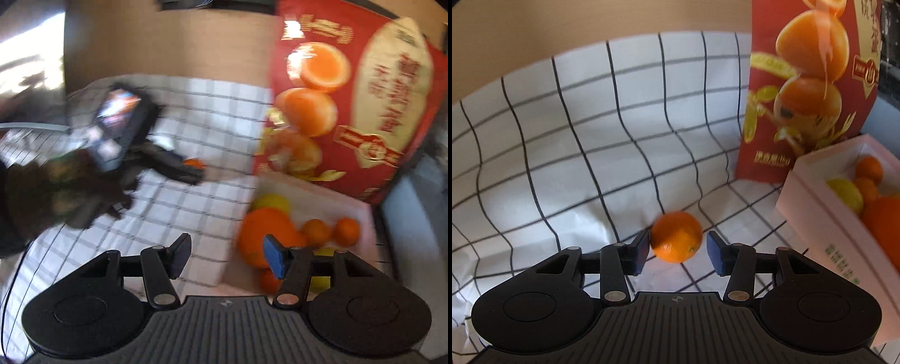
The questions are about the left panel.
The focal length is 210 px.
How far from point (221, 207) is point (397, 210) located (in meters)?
0.322

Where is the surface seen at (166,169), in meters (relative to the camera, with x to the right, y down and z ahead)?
(-0.072, -0.023, 0.242)

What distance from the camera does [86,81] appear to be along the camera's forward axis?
1.239 feet

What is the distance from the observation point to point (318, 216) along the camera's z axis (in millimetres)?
328

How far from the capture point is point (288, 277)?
2.71 inches

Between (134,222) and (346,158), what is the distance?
342 mm

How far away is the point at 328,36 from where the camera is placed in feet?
0.633

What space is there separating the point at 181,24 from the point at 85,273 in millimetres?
399

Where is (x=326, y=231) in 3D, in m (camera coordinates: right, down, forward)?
(0.149, 0.064, 0.282)

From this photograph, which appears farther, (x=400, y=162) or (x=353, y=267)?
(x=400, y=162)

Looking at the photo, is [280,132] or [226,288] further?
[280,132]

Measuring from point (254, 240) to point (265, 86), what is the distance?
27.4 cm

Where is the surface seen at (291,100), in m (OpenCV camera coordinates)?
(0.094, -0.126, 0.270)

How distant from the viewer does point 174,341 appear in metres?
0.040

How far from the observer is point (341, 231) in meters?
0.286

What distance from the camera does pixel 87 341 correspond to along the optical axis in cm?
3.3

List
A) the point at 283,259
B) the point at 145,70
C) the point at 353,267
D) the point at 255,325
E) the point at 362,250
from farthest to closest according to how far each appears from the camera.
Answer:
the point at 145,70 → the point at 362,250 → the point at 283,259 → the point at 353,267 → the point at 255,325

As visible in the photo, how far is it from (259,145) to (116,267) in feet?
1.082

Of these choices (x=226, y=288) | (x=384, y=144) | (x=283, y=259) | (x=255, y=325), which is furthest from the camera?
(x=384, y=144)

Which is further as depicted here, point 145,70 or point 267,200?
point 145,70

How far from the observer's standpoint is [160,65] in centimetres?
34.8

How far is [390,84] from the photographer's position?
183 millimetres

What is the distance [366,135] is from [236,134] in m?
0.248
